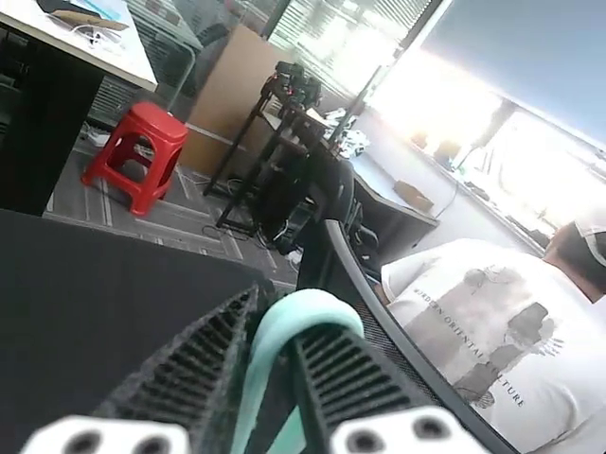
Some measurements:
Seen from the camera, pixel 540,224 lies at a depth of two hundred eight centimetres.
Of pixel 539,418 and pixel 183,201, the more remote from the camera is pixel 183,201.
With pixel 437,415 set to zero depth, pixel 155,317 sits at fifty-three centimetres.
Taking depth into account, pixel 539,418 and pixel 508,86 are two hundred nine centimetres apart.
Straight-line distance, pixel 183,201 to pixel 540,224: one hundred seventy-nine centimetres.
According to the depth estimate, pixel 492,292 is seventy-three centimetres from the camera.
